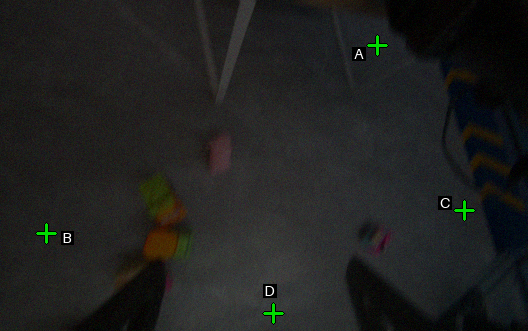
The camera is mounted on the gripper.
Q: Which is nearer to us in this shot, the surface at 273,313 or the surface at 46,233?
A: The surface at 46,233, I think.
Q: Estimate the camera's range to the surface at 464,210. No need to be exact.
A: I'd estimate 463 millimetres.
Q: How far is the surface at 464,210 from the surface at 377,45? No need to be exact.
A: I get 439 millimetres.
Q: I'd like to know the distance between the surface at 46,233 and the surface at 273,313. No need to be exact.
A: Around 271 millimetres.
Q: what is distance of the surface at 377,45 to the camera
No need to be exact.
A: Looks like 437 millimetres.
